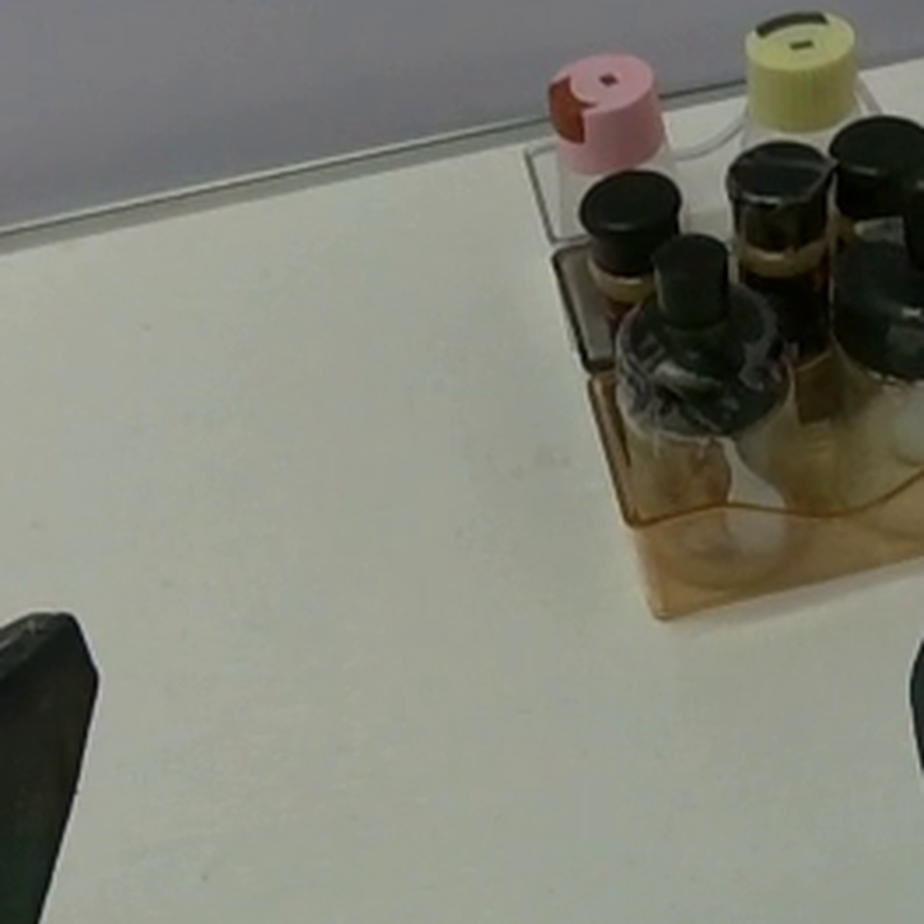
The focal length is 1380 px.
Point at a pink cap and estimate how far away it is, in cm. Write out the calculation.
Position in the image: (610, 120)
Opposite edges: (556, 126), (654, 101)
Apparent span = √((654 - 556)² + (126 - 101)²) = 101 px
Actual span ≈ 4.2 cm
Distance from the camera = focal length × actual span / apparent span = 1380 × 4.2 / 101 = 57.4 cm
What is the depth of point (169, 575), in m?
0.596
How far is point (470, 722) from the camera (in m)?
0.518
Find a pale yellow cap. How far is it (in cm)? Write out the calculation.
Position in the image: (796, 50)
Opposite edges: (747, 71), (855, 71)
Apparent span = 855 - 747 = 108 px
Actual span ≈ 4.4 cm
Distance from the camera = focal length × actual span / apparent span = 1380 × 4.4 / 108 = 56.2 cm
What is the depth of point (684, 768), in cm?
48.9
